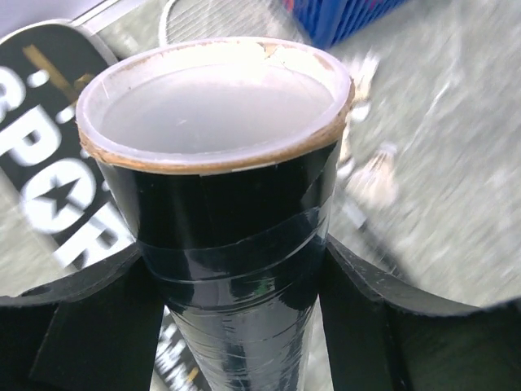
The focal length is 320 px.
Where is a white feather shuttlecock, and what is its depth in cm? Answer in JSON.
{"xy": [371, 185], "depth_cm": 46.3}
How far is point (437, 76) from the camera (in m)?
0.477
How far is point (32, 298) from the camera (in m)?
0.068
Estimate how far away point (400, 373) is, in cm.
6.4
